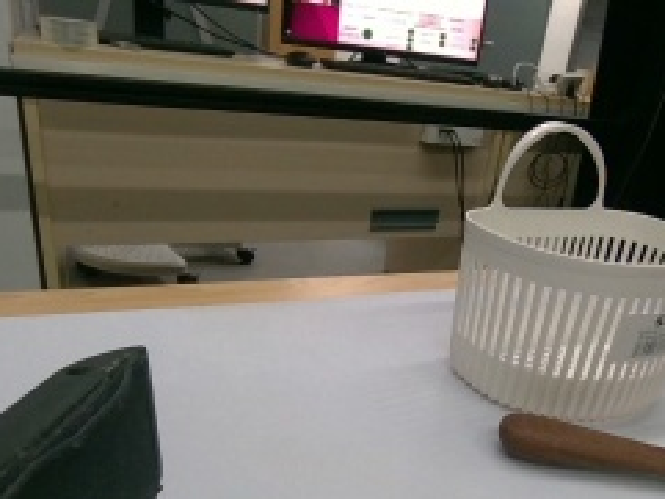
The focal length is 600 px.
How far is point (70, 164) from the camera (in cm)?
126.9
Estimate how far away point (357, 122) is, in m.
1.477
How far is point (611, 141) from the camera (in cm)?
139.7
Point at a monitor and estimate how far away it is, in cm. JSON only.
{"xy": [379, 28], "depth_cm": 169.9}
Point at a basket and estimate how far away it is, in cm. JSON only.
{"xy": [583, 279], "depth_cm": 31.2}
